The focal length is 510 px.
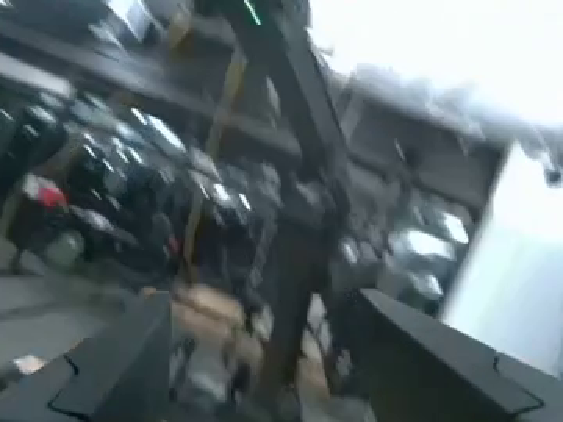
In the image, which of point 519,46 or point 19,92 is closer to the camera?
point 519,46

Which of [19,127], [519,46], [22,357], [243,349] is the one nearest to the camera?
[243,349]

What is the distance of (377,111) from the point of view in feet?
17.269

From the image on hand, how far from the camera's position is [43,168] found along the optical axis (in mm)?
4756

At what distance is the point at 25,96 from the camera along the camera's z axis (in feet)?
15.832

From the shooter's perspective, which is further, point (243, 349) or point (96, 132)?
point (96, 132)

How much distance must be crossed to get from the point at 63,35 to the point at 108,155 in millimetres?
1316

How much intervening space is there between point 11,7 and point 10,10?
3.5 centimetres

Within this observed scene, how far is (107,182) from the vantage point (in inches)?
190.41

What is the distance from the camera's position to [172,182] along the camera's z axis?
488.3 cm

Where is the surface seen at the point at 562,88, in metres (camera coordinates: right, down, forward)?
(2.083, -0.918, 4.069)

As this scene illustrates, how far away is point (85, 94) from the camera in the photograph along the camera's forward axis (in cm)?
487.9

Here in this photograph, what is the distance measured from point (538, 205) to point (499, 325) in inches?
46.06

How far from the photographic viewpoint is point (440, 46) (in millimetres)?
4042

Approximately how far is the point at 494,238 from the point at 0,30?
526.9cm

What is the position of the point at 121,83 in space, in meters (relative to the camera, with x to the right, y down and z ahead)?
(-1.601, -1.268, 4.914)

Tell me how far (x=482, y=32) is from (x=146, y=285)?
356.1cm

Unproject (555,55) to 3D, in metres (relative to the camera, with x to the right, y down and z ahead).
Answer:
(1.852, -1.059, 3.700)

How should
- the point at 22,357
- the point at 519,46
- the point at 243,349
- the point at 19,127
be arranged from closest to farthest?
the point at 243,349
the point at 22,357
the point at 519,46
the point at 19,127

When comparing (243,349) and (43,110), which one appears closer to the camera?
(243,349)

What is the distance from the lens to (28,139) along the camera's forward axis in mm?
4808

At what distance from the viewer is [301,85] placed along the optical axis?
503mm

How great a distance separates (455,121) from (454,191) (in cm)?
68.2
